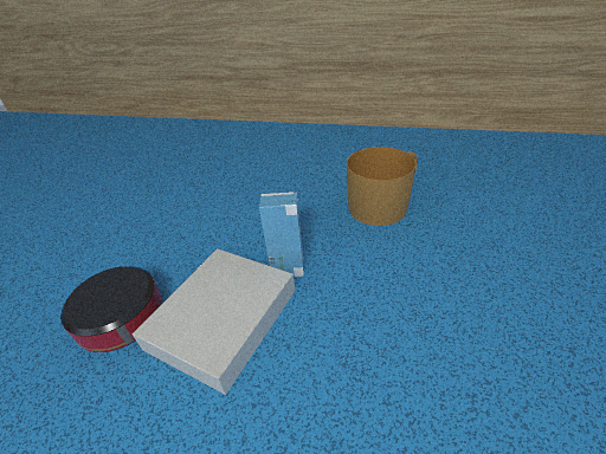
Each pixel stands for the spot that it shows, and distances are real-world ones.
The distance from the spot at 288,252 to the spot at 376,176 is 8 inches.
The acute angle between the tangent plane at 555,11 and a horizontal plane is 90°.
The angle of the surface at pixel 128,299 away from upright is 90°.
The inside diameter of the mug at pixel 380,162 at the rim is 3 inches.
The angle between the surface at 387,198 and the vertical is 2°.
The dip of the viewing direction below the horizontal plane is 39°.
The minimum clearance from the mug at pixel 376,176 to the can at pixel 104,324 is 10 inches.
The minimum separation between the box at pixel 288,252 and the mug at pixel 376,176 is 4 inches.
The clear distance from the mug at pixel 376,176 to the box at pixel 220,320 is 5 inches.
